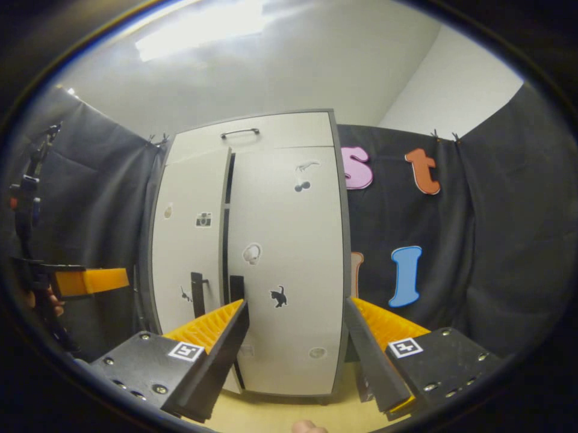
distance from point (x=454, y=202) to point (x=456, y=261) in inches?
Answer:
12.5 in.
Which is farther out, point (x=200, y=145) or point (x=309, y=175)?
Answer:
Point (x=200, y=145).
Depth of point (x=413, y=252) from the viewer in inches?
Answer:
27.5 in.
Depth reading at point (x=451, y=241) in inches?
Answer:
25.5 in.
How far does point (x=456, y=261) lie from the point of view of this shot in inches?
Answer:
24.4 in.
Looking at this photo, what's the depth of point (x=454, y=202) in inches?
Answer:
26.5 in.
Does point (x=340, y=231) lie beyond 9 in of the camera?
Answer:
Yes.
